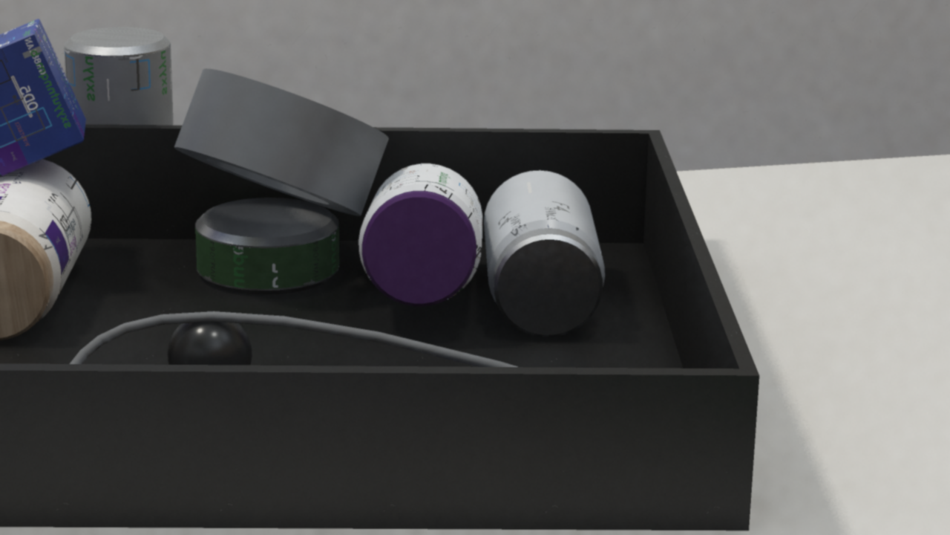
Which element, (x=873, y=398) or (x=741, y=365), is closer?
(x=741, y=365)

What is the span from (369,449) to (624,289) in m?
0.340

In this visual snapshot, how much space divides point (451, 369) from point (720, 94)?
38.21 inches

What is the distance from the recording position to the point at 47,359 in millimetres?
1064

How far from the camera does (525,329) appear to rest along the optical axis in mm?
1095

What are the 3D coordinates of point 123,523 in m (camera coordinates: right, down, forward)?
(-0.156, 0.113, 0.886)

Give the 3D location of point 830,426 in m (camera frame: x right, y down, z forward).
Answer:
(0.179, 0.080, 1.005)

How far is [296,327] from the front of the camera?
3.283ft

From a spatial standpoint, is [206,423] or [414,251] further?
[414,251]

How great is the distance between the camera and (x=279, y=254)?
1152 mm

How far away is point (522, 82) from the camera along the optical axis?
1.738 metres

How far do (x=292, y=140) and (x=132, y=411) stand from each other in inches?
11.00

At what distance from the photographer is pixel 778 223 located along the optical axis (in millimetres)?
1316

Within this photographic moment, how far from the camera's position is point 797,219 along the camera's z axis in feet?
4.344

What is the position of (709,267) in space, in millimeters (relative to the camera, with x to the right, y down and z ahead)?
(118, 0, 1003)

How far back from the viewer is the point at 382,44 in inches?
66.71

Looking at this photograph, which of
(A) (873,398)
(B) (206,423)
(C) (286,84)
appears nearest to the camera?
(B) (206,423)

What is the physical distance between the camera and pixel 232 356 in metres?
1.001

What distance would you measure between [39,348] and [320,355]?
0.500ft

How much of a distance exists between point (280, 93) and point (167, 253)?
0.170 m

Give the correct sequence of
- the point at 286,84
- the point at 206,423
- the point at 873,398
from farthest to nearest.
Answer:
the point at 286,84 → the point at 873,398 → the point at 206,423

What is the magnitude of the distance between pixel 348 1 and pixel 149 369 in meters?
0.854
